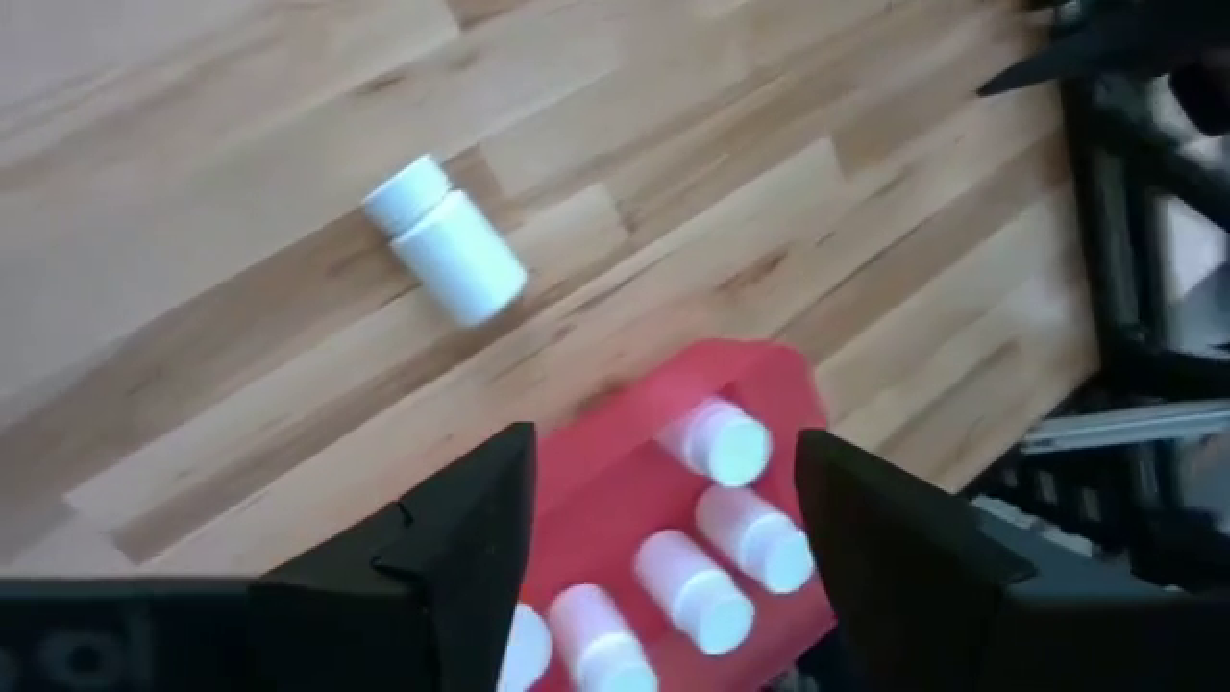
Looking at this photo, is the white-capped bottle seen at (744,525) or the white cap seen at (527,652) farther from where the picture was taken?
the white-capped bottle
